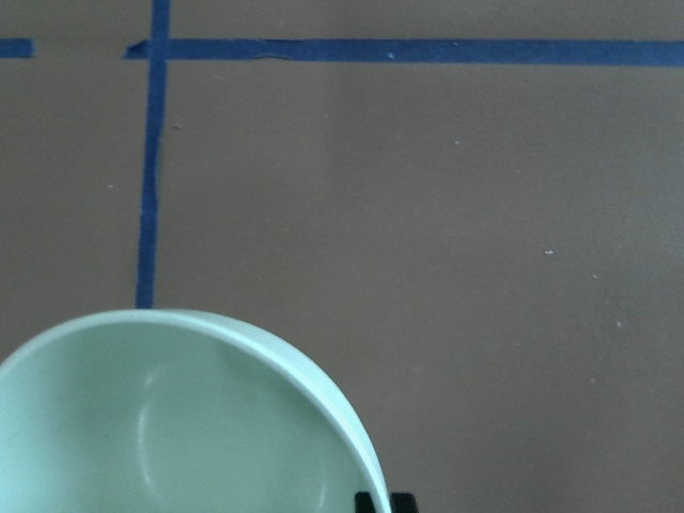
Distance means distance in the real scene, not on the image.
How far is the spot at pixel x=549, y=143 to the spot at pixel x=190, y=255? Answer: about 17.2 cm
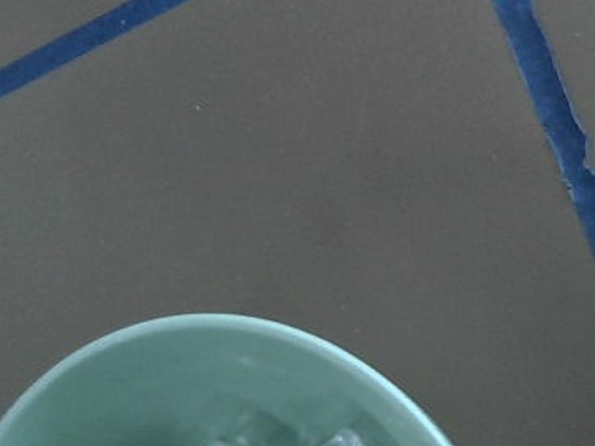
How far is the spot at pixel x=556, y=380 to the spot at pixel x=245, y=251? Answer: about 9.7 cm
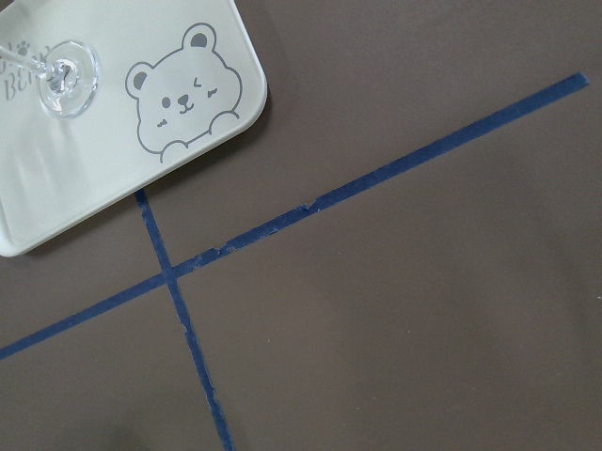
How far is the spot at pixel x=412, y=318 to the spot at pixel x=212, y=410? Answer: about 17.4 cm
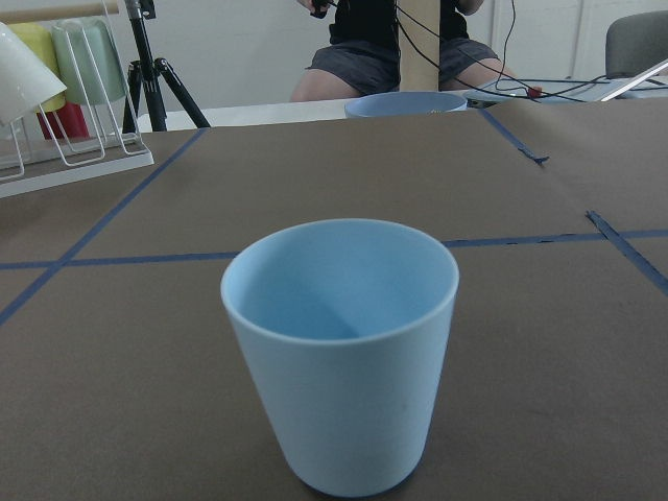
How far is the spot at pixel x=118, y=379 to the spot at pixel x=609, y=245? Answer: about 31.5 cm
